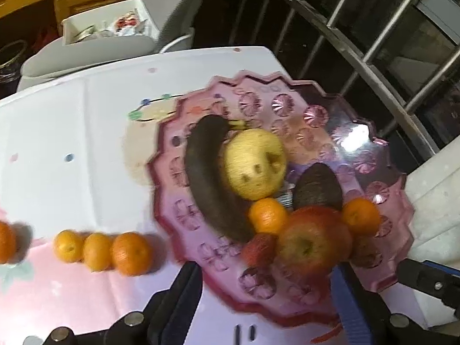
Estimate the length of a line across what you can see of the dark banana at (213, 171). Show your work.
Physical size ≈ 11.9 cm
Edges: (201, 118), (229, 240)
Apparent size = √((229 - 201)² + (240 - 118)²) = 125 px
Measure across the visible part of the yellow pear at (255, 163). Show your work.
Physical size ≈ 7.0 cm
Edges: (255, 128), (256, 201)
Apparent size = √((256 - 255)² + (201 - 128)²) = 73 px
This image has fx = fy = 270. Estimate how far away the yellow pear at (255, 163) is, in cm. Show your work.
Distance = focal length × physical size / apparent size = 270 × 7.0 / 73 = 25.9 cm
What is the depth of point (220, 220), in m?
0.229
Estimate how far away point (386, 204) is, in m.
0.290
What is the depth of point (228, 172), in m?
0.249
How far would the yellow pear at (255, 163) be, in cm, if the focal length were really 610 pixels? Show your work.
Distance = focal length × physical size / apparent size = 610 × 7.0 / 73 = 58.5 cm
